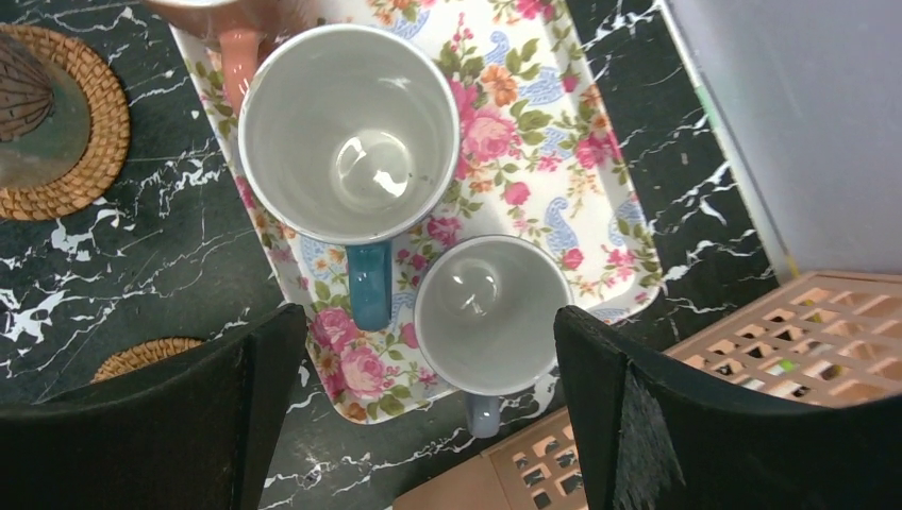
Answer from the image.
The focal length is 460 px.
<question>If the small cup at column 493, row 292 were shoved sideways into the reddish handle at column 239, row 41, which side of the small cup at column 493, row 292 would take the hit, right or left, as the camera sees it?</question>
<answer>left</answer>
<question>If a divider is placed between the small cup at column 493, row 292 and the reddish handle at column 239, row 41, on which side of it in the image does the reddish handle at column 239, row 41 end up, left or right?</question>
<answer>left</answer>
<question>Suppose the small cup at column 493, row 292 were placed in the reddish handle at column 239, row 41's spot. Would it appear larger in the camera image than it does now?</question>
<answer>yes</answer>
